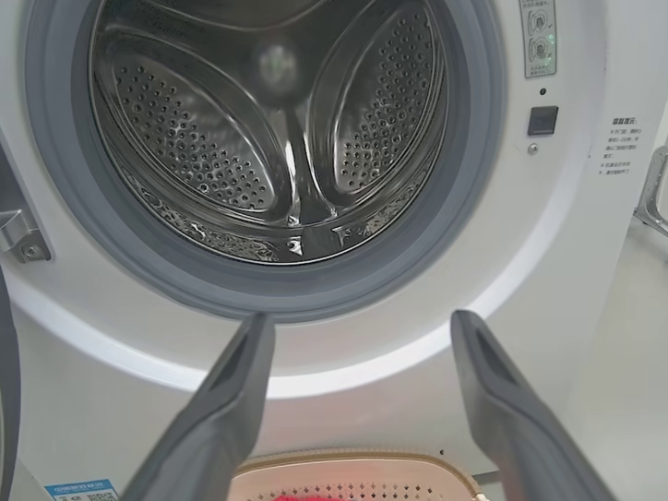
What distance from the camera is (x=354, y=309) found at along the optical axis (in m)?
0.372

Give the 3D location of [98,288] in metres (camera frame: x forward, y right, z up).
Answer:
(0.344, -0.176, -0.029)

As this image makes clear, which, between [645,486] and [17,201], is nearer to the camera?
[17,201]

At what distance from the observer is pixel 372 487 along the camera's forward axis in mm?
425

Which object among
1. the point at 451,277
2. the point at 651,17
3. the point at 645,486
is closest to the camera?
the point at 651,17

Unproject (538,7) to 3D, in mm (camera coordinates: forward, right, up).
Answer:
(273, 125, 148)

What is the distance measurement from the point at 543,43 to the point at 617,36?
0.045 meters

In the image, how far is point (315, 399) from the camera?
397 millimetres

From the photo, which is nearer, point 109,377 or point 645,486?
point 109,377

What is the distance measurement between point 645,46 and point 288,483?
1.510 feet

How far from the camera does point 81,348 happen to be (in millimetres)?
353

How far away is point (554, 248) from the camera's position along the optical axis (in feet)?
1.155

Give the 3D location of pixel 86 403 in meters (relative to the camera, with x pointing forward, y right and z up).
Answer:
(0.387, -0.212, -0.133)

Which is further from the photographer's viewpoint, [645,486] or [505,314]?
[645,486]

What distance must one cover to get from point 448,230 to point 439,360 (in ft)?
0.391

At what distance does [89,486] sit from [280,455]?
0.670ft

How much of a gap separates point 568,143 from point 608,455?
1.804 ft

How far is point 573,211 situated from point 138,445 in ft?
1.419

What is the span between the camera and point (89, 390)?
379 mm

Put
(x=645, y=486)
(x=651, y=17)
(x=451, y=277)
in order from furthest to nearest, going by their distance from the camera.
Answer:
(x=645, y=486) → (x=451, y=277) → (x=651, y=17)

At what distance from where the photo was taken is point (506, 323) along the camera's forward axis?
14.98 inches

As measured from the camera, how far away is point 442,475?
409 mm

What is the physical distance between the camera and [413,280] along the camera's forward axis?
0.366 metres
